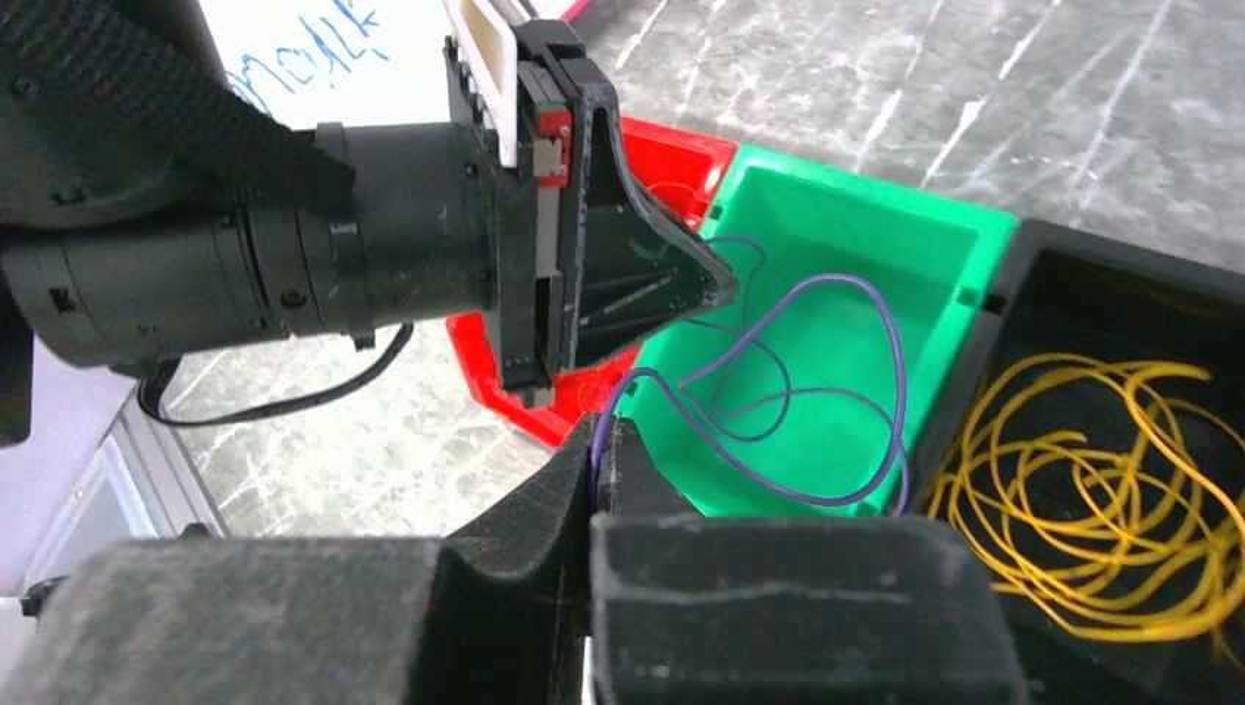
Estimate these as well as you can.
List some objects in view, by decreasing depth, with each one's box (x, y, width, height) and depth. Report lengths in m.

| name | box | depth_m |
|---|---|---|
| green plastic bin | [618, 145, 398, 372] | 0.286 |
| black plastic bin | [912, 220, 333, 485] | 0.256 |
| yellow cable | [926, 354, 319, 317] | 0.242 |

